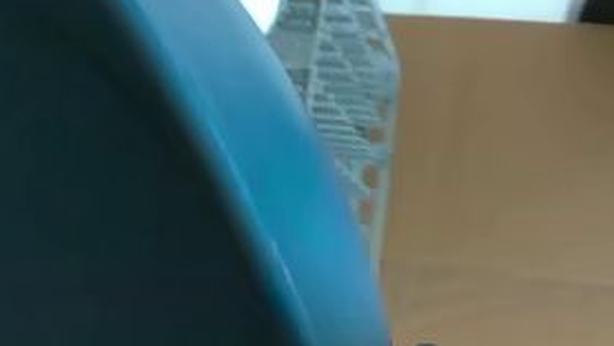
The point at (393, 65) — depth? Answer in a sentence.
The point at (393, 65) is at a depth of 1.083 m.
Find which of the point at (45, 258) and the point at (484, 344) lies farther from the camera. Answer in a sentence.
Comparing the point at (484, 344) and the point at (45, 258), the more distant object is the point at (484, 344).
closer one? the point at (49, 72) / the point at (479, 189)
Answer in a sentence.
Of the point at (49, 72) and the point at (479, 189), nearest the camera position is the point at (49, 72).
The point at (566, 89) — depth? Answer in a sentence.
From the viewpoint of this photo, the point at (566, 89) is 1.109 m away.
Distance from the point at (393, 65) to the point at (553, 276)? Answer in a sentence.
Measured in 3D, the distance from the point at (553, 276) to the point at (393, 65) is 0.400 m.
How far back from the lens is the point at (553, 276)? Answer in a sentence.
As far as I can tell, the point at (553, 276) is 1.070 m from the camera.
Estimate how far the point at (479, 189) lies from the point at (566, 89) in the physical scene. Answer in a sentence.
Taking depth into account, the point at (566, 89) and the point at (479, 189) are 0.212 m apart.
